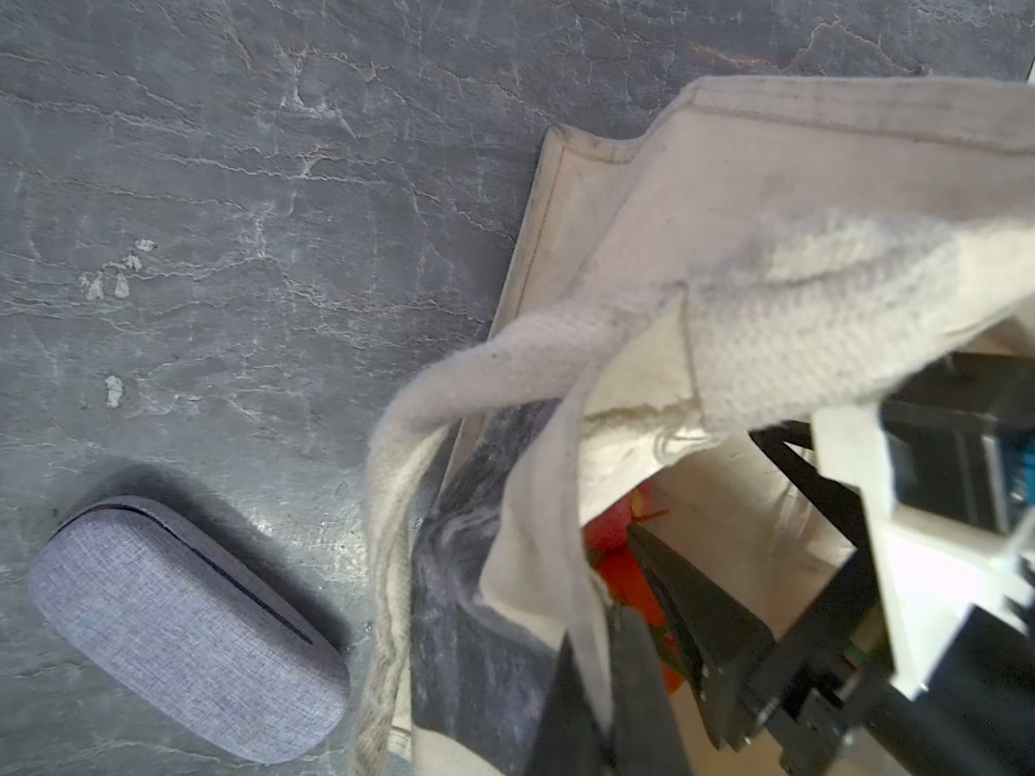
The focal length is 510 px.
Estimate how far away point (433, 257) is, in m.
0.291
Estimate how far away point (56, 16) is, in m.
0.224
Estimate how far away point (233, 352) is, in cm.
26.4
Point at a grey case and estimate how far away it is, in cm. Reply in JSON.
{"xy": [137, 585], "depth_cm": 23.4}
